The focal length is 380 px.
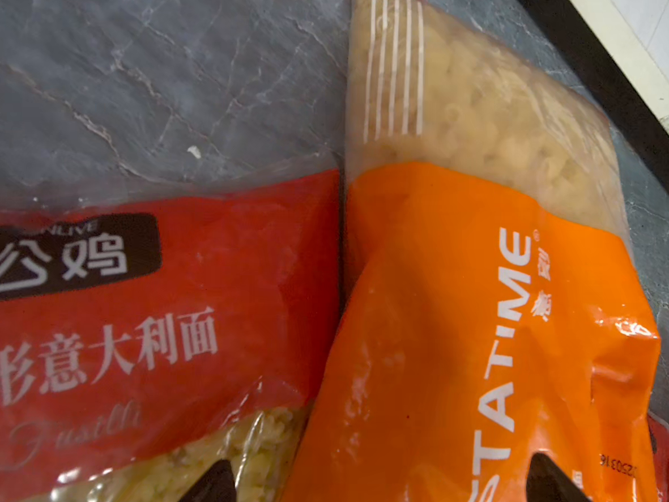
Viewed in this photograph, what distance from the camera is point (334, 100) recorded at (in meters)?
0.20

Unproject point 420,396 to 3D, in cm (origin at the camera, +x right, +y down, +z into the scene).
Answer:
(2.8, 4.4, 11.9)

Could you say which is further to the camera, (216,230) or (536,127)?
(536,127)

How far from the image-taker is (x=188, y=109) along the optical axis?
0.18 meters

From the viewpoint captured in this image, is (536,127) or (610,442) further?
(536,127)

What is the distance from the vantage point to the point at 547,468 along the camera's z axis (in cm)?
7.9

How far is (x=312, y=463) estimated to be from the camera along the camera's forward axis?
0.12 meters

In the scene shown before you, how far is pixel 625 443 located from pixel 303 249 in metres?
0.15

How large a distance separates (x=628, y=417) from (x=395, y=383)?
0.350 feet

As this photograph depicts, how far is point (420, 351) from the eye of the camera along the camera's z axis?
122 millimetres

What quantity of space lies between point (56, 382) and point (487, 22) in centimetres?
27.8

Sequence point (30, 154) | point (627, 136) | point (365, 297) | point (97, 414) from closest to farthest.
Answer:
point (97, 414), point (365, 297), point (30, 154), point (627, 136)

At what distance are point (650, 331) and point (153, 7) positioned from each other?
253 mm

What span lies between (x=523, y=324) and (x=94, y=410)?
134mm

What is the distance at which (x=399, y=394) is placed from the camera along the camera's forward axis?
120mm

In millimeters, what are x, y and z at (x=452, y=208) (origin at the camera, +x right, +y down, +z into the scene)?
(43, -14, 134)

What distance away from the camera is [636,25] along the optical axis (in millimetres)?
190

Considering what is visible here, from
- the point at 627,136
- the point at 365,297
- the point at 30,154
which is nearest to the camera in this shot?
the point at 365,297

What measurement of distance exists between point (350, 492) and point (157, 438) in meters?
0.06

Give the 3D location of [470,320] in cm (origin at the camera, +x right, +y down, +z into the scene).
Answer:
(4.7, 2.2, 12.4)

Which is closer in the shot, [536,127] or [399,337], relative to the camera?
[399,337]

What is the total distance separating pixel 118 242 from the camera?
0.417 ft

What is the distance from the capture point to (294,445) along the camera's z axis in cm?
12.8
